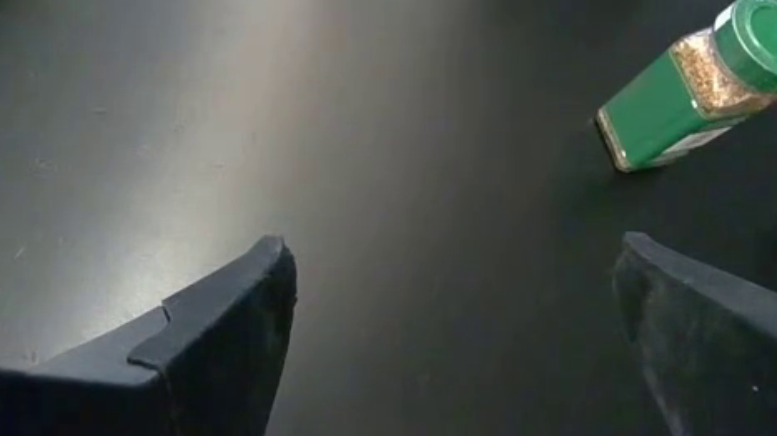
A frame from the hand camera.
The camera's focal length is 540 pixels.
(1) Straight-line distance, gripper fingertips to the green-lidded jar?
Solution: 7.7 in
